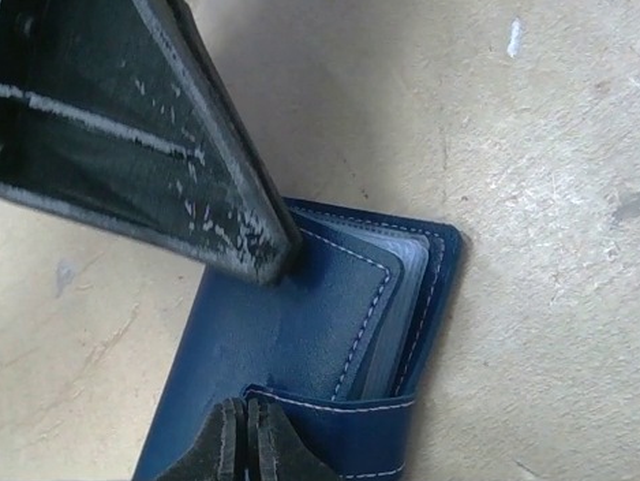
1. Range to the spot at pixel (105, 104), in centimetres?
13.7 centimetres from the camera.
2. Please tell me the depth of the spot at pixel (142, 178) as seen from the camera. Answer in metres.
That's 0.139 metres.
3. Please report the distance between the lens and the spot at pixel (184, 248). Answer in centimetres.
Maybe 14.0 centimetres.
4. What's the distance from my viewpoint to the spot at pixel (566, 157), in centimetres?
It's about 14.4 centimetres away.
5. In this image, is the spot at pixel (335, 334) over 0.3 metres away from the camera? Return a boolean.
False
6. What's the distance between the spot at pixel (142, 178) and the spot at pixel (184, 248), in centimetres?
It comes to 1.9 centimetres.
